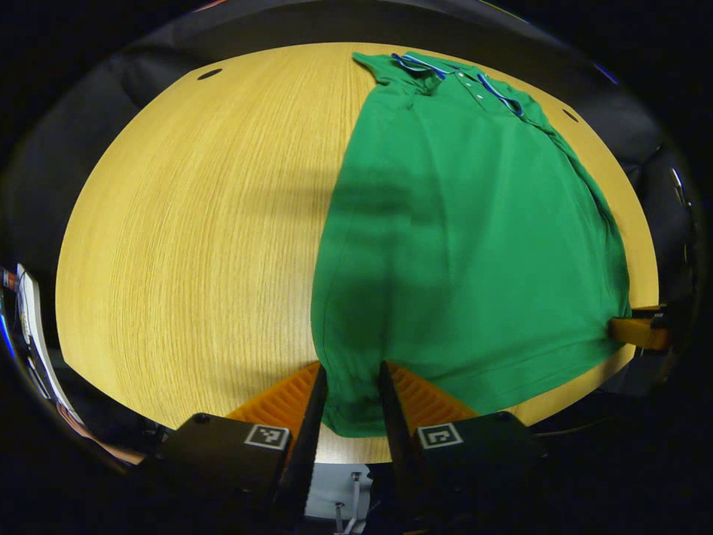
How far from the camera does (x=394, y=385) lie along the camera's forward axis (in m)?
0.11

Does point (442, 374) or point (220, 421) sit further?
point (442, 374)

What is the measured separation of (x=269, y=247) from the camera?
0.15 meters

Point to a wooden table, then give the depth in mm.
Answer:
(195,245), 154 mm

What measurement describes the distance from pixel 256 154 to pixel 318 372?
20.3cm

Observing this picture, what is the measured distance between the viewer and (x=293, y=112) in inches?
7.59

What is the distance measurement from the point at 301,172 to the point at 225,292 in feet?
0.39

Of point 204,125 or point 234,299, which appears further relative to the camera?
point 204,125

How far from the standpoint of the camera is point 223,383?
0.13 meters

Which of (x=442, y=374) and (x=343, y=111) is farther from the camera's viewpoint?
(x=343, y=111)

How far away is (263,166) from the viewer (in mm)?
173

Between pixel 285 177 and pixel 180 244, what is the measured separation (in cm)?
10.6

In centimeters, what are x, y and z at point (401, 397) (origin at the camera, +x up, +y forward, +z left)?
(-7.0, 9.5, -2.1)

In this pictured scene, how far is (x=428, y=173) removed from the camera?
172 mm

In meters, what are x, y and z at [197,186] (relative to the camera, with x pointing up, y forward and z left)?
(0.084, 0.168, 0.144)

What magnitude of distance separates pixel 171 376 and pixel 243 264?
5.03 inches

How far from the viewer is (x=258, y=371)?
13.4cm

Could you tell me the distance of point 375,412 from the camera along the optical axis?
0.12 m

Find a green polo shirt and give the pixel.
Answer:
(470,245)
